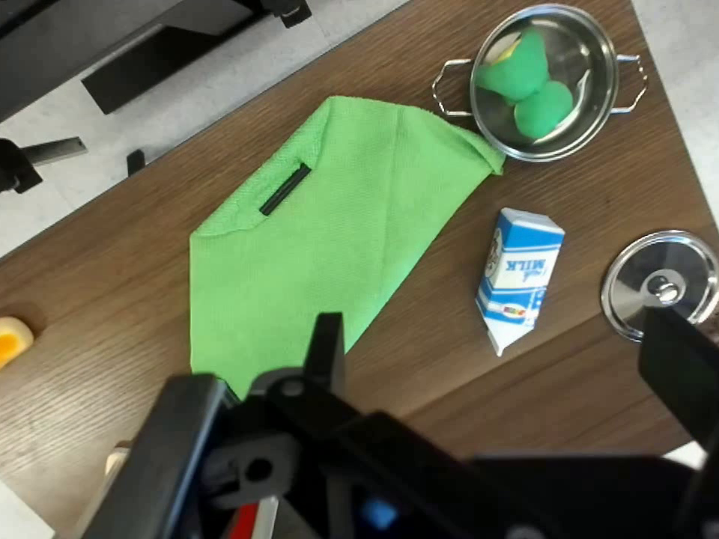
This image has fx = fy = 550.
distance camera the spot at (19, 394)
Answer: 0.472 m from the camera.
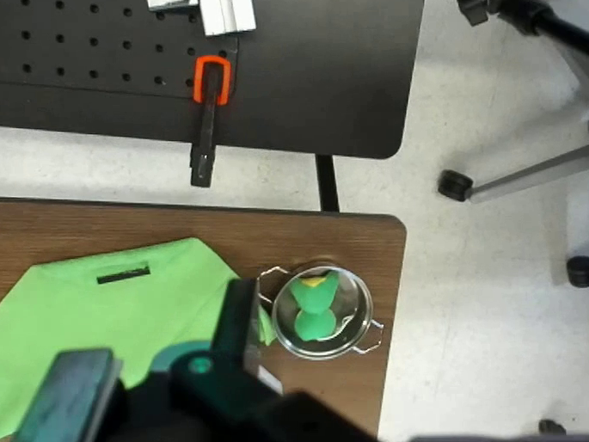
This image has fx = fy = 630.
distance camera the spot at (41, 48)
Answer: 0.515 m from the camera.
